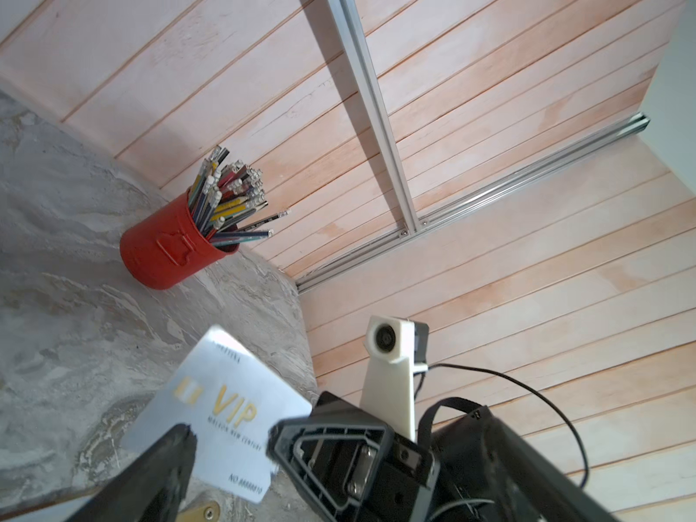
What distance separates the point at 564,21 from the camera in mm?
515

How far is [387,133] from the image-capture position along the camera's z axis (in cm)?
52.7

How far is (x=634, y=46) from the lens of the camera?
59.9 cm

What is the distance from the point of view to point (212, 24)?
0.37m

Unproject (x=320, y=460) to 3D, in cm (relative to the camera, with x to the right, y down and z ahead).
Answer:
(-1.8, 12.2, 18.8)

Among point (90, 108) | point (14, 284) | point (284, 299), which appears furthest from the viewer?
point (284, 299)

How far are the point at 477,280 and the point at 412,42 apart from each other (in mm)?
520

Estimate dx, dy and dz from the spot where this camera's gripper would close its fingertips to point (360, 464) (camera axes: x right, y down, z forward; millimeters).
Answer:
(13, 70, 95)

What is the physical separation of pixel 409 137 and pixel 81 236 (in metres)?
0.56

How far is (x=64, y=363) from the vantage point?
0.849 feet

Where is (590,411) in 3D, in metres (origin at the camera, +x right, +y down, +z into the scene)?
(0.488, 0.283, 0.601)

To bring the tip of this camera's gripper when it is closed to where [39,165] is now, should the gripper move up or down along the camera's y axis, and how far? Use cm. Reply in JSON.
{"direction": "up", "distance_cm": 15.2}

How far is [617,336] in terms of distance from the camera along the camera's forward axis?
0.63 m

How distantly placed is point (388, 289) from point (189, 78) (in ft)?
2.05

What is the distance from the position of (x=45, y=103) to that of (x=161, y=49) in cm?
16.3

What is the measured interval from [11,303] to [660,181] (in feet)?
3.71

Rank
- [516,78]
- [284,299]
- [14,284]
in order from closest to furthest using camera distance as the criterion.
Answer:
[14,284]
[516,78]
[284,299]

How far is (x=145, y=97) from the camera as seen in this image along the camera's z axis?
39.9cm

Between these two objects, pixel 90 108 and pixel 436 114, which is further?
pixel 436 114

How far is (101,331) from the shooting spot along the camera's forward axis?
0.985 feet

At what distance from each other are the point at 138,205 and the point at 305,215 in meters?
0.35

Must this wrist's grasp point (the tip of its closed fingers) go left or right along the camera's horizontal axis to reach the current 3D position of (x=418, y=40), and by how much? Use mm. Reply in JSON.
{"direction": "right", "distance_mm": 113}

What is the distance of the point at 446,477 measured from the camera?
0.23 meters

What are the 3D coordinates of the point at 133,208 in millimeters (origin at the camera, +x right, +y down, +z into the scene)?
(-307, -70, 408)

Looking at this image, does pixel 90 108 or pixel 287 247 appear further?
pixel 287 247

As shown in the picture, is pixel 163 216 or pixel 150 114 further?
pixel 150 114

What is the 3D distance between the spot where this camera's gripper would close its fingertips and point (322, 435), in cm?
9.1
